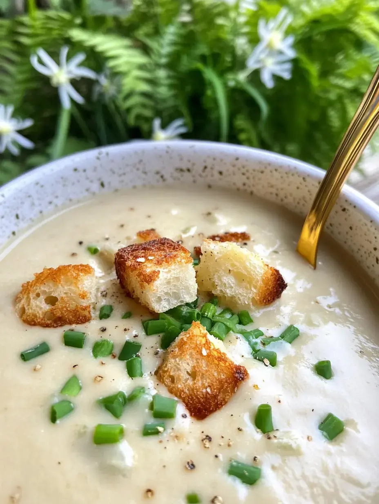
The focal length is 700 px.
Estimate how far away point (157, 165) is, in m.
0.358
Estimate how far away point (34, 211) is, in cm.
33.7
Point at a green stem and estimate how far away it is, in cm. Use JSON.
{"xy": [61, 133], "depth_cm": 38.7}
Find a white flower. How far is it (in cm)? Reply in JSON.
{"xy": [63, 73], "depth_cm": 37.5}
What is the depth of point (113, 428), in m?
0.257
